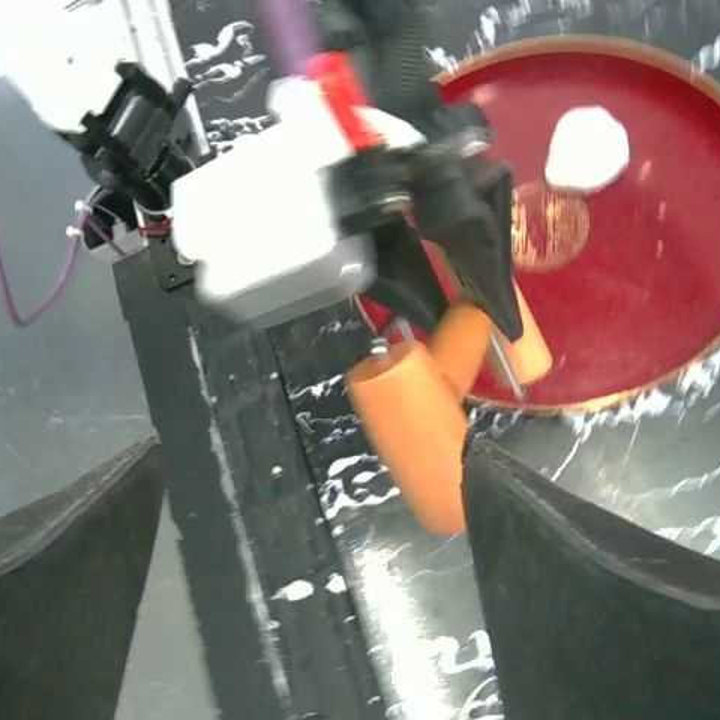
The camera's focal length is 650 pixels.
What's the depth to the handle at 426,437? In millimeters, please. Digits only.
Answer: 201
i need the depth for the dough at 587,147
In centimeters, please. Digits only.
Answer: 48.8
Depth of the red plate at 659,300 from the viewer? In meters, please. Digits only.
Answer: 0.454
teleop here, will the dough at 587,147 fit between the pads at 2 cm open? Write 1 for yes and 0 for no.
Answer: 0
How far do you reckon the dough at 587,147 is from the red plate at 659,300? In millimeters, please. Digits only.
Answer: 129
